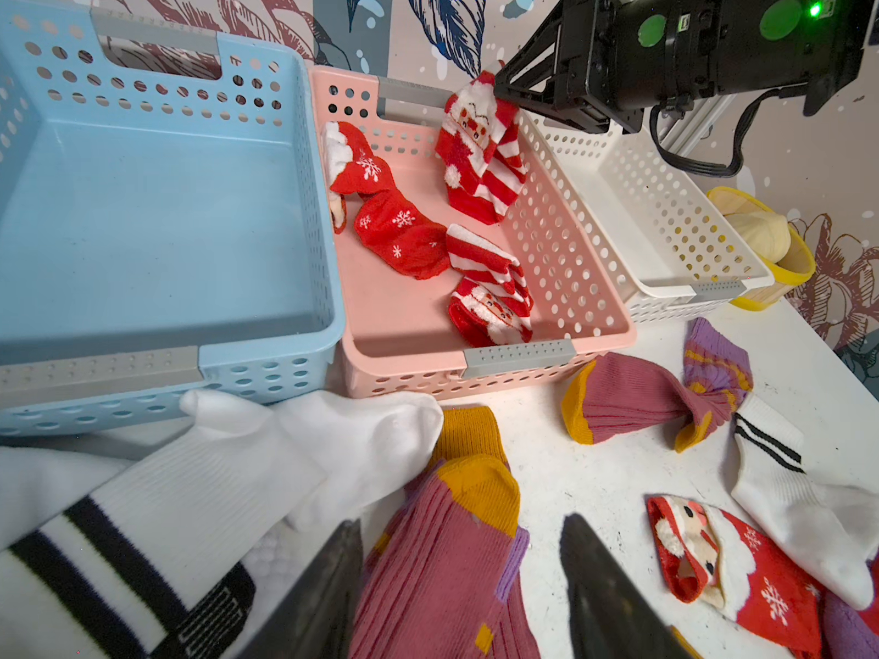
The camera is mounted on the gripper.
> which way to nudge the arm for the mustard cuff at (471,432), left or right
Confirmed: right.
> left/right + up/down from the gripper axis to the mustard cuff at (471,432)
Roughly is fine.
It's 1 cm right and 10 cm down in the gripper's frame.
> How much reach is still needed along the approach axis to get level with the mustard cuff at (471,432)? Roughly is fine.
14 cm in the pointing direction.
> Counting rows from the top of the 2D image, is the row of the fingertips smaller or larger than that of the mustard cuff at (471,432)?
The row number is larger for the fingertips.
